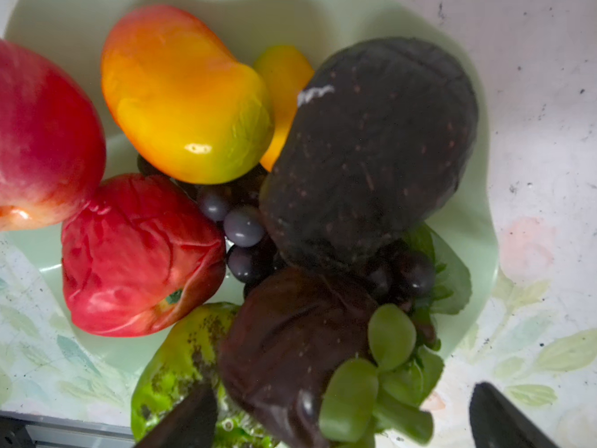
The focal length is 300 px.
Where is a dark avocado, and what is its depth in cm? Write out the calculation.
Location: (373, 158)
Opposite edges: (292, 125), (455, 190)
Size in pixels = sqrt((455 - 292)^2 + (190 - 125)^2) = 175 px
Actual size: about 5.6 cm
Distance from the camera = focal length * actual size / size in pixels = 300 * 5.6 / 175 = 9.6 cm
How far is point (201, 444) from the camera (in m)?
0.083
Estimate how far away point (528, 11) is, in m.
0.145
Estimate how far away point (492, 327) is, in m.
0.212
